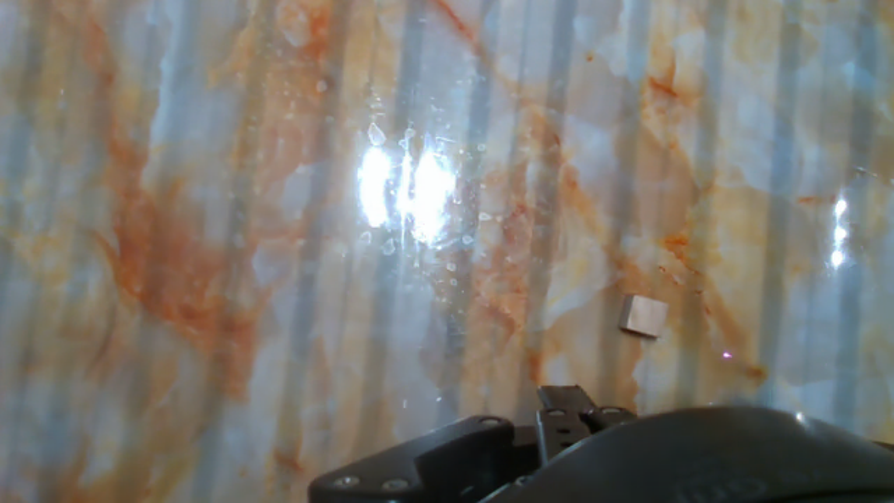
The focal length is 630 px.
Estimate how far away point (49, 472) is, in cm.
36.7
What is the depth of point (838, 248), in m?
0.37
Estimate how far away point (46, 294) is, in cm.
37.5
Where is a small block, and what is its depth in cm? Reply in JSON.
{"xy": [643, 317], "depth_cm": 35.1}
